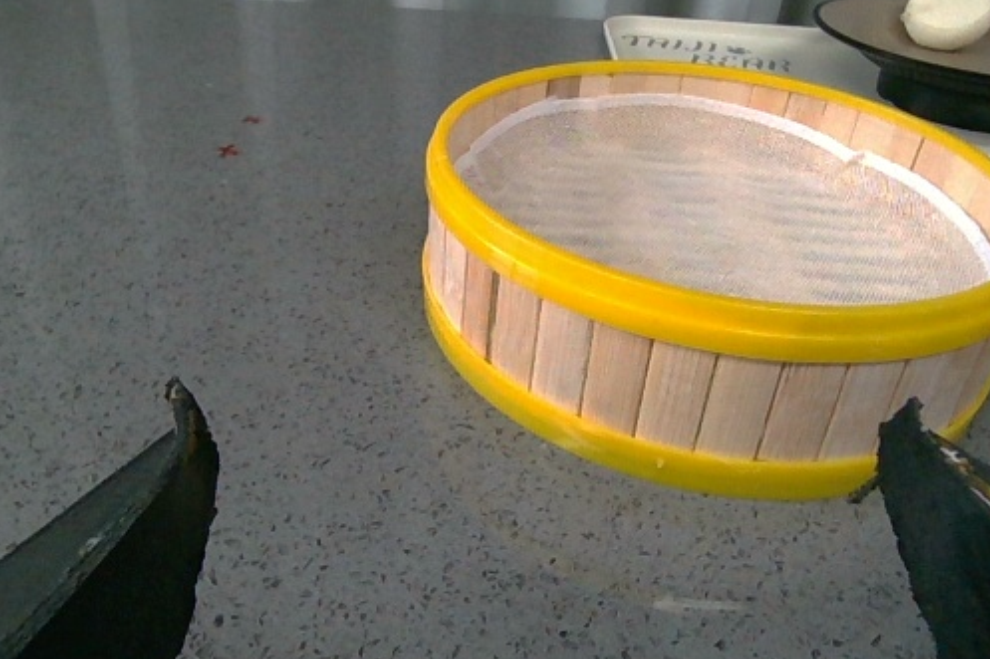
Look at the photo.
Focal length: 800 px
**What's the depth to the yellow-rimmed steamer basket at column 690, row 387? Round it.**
0.22 m

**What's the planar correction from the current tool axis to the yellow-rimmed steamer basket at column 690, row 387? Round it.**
right: 0.05 m; down: 0.07 m

